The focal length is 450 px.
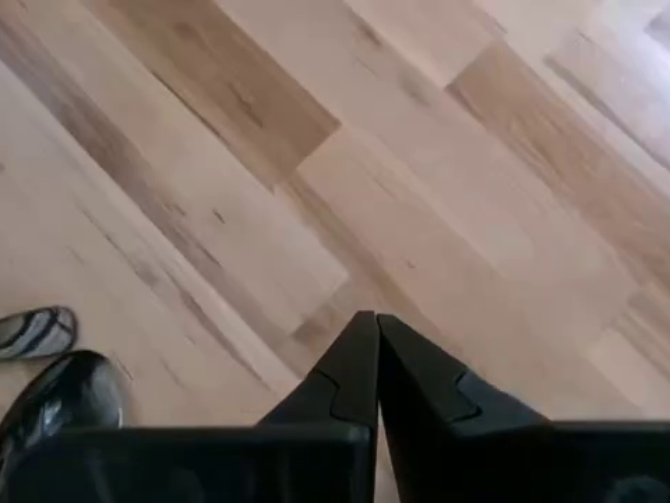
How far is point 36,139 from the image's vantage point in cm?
19.7

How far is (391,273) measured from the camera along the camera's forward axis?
0.187 meters

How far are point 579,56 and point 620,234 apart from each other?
8.5 cm

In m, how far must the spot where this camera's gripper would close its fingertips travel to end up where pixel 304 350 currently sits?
0.078

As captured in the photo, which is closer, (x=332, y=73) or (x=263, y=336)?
(x=263, y=336)

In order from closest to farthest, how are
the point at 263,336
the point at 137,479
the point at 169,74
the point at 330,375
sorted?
the point at 137,479, the point at 330,375, the point at 263,336, the point at 169,74

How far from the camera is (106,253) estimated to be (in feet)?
0.614

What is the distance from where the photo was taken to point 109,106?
0.200 metres

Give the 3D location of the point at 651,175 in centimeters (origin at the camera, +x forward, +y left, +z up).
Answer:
(19.5, -13.8, 3.3)

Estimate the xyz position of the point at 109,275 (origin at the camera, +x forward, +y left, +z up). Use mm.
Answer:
(185, 92, -10)

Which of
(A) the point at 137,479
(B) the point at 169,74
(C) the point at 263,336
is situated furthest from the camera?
(B) the point at 169,74

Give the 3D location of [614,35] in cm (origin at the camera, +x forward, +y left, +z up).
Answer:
(20.9, -13.1, 10.1)

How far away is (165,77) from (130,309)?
10.4 centimetres

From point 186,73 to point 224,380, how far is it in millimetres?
136

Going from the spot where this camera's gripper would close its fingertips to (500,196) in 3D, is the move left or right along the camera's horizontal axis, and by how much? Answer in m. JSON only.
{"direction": "right", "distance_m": 0.060}

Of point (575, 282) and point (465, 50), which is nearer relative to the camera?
point (575, 282)

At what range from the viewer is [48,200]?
0.628 feet

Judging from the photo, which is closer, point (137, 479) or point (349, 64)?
point (137, 479)

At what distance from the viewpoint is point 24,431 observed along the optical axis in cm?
16.6

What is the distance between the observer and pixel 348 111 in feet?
0.658

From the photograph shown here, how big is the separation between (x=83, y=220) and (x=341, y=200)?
0.109m

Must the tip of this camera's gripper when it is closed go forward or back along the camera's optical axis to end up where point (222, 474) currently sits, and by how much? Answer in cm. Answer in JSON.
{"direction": "back", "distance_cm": 7.3}

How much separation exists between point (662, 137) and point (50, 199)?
268 mm

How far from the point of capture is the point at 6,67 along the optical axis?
20.3 centimetres

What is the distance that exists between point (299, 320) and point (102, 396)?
0.264ft

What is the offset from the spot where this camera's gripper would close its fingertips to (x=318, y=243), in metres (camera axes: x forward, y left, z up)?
(0.080, 0.018, 0.022)

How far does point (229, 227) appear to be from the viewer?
7.47 inches
